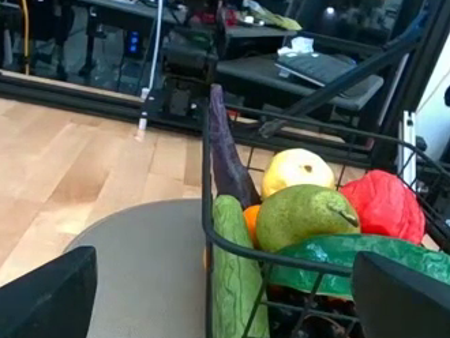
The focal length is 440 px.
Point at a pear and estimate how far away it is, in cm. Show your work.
Position in the image: (306, 210)
Edge pixels: (257, 225), (350, 203)
Size in the image = sqrt((350 - 257)**2 + (225 - 203)**2) = 96 px
True size ~ 7.2 cm
Depth = focal length * true size / size in the image = 440 * 7.2 / 96 = 33.0 cm
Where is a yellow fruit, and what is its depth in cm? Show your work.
Position in the image: (299, 168)
Edge pixels: (264, 175), (328, 165)
Size in the image = sqrt((328 - 264)**2 + (175 - 165)**2) = 65 px
True size ~ 6.3 cm
Depth = focal length * true size / size in the image = 440 * 6.3 / 65 = 42.6 cm
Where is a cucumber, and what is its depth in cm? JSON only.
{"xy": [235, 271], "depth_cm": 32.2}
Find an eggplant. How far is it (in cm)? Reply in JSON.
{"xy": [232, 177], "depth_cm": 43.9}
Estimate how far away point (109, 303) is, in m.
0.348
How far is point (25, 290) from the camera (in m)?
0.078
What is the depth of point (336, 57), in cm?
119.8
